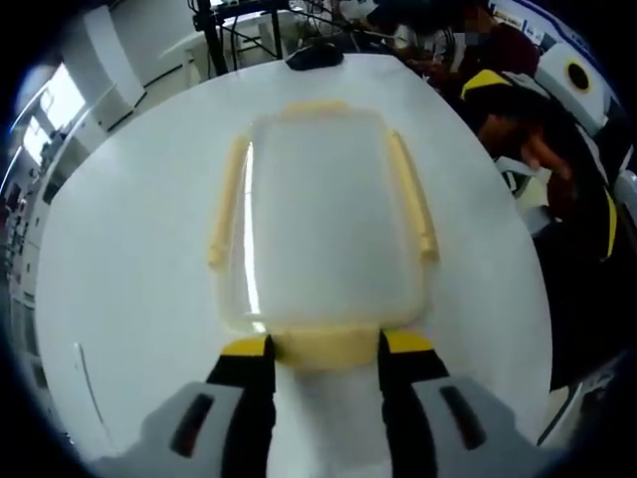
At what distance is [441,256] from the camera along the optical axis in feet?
0.46

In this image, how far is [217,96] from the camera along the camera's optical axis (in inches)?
9.33

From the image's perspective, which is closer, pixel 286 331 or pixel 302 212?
pixel 286 331

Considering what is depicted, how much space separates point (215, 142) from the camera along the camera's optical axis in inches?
7.54

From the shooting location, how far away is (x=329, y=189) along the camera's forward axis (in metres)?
0.16

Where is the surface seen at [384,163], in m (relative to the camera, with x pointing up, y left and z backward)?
(0.065, -0.054, -0.169)

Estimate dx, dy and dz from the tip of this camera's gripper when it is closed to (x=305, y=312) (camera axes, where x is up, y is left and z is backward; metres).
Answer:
(0.004, 0.008, -0.004)

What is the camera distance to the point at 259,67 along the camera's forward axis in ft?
0.88

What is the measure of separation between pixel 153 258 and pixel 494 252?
303 millimetres

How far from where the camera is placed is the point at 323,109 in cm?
20.2

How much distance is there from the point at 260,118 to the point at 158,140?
0.17 meters

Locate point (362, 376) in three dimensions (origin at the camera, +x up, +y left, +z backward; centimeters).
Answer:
(-8.9, -2.6, -11.2)

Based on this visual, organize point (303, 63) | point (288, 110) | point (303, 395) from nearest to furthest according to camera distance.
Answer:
point (303, 395) < point (288, 110) < point (303, 63)

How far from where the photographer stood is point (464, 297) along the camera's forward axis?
0.415 feet

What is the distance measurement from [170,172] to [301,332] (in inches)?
8.39

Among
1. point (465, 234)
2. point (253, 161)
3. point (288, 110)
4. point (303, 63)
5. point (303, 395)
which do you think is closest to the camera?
point (303, 395)

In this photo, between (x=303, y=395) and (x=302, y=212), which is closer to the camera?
(x=303, y=395)

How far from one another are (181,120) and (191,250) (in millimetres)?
221

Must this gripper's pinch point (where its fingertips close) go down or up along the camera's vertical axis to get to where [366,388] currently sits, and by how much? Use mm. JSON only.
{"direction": "down", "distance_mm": 47}

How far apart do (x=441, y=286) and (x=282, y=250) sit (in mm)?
117

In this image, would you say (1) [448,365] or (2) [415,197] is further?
(2) [415,197]

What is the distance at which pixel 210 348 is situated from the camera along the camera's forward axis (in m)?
0.12

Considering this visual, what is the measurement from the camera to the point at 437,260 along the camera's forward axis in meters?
0.14

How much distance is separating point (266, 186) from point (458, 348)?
0.20m

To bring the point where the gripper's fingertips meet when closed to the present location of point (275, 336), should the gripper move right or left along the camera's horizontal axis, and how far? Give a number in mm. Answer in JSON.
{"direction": "left", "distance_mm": 25}

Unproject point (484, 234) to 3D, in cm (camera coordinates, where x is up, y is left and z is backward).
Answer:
(0.4, -14.1, -14.3)

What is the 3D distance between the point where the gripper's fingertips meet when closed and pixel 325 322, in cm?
0.5
